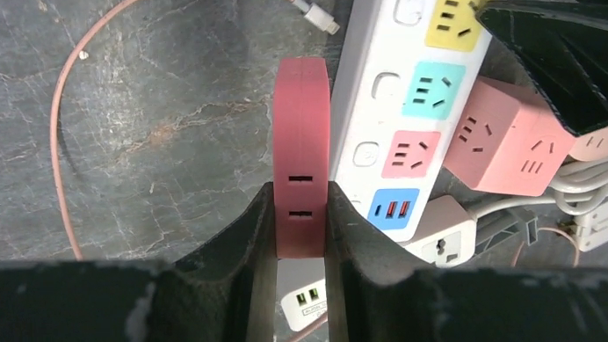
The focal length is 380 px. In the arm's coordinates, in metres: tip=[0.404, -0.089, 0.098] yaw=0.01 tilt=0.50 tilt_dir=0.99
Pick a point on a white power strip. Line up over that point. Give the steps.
White power strip: pixel (416, 40)
Going straight down, the gripper lands at: (258, 108)
Gap right in the image ~ 0.080 m
Gap up in the image ~ 0.040 m
Image right, in the arm's axes = (cos(yaw), sin(yaw)) = (cos(0.01), sin(0.01)) = (1.000, 0.010)
Image up, in the arm's axes = (-sin(yaw), cos(yaw)) = (-0.010, 1.000)
Move = gap right * image right + gap up * image up = 0.080 * (1.000, 0.010) + 0.040 * (-0.010, 1.000) = (0.080, 0.041) m
New position = tip + move = (0.404, -0.089) + (0.080, 0.041) = (0.484, -0.048) m
Length of the move = sqrt(0.080**2 + 0.041**2) = 0.090 m
Already lined up (within 0.02 m)? 0.090 >= 0.02, so no
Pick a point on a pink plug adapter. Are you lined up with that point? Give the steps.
Pink plug adapter: pixel (510, 146)
Going straight down, the gripper lands at: (258, 108)
Gap right in the image ~ 0.132 m
Gap up in the image ~ -0.017 m
Image right, in the arm's axes = (cos(yaw), sin(yaw)) = (cos(0.01), sin(0.01)) = (1.000, 0.010)
Image up, in the arm's axes = (-sin(yaw), cos(yaw)) = (-0.010, 1.000)
Move = gap right * image right + gap up * image up = 0.132 * (1.000, 0.010) + (-0.017) * (-0.010, 1.000) = (0.132, -0.016) m
New position = tip + move = (0.404, -0.089) + (0.132, -0.016) = (0.536, -0.105) m
Length of the move = sqrt(0.132**2 + (-0.016)**2) = 0.133 m
Lined up (within 0.02 m)? 0.133 >= 0.02, so no
